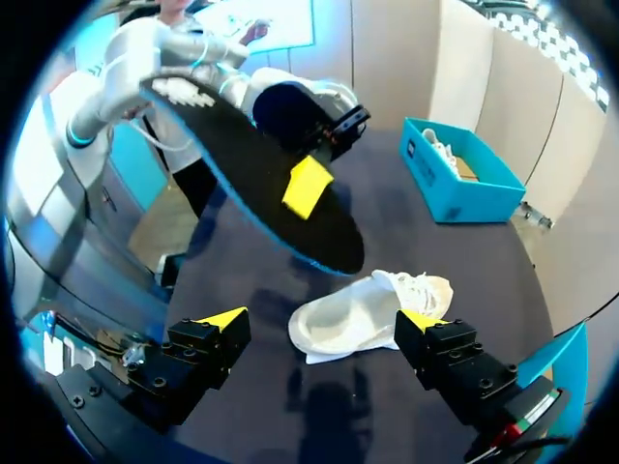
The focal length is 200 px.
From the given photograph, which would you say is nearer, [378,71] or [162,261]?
[162,261]

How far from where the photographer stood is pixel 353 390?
26.3 cm

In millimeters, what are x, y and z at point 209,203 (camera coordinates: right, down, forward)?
(-347, -105, 550)

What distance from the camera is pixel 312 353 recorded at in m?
0.244

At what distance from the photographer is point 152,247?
1425 mm

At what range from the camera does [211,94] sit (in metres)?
0.115

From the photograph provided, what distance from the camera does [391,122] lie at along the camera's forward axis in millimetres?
1545

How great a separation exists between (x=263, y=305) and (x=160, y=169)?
258.3 centimetres

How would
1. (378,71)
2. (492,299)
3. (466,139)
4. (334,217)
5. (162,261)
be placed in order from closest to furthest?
(334,217) < (492,299) < (466,139) < (162,261) < (378,71)

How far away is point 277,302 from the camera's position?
1.201 feet

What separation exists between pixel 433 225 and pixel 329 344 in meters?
0.386

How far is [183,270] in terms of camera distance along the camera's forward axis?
16.12 inches

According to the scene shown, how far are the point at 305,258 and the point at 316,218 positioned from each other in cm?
3.6

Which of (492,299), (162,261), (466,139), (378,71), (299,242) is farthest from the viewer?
(378,71)

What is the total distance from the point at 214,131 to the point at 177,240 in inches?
71.59

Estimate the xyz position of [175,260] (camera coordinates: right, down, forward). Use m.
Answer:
(-0.796, 0.122, 0.890)

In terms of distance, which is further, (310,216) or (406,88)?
(406,88)

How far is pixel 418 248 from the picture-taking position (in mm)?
422

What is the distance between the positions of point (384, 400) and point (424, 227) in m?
0.390

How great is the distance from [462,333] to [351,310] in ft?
0.769

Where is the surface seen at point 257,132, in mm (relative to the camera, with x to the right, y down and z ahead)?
(-49, -79, 134)

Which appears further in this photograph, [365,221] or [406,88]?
[406,88]

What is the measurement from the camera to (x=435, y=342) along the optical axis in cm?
6.3
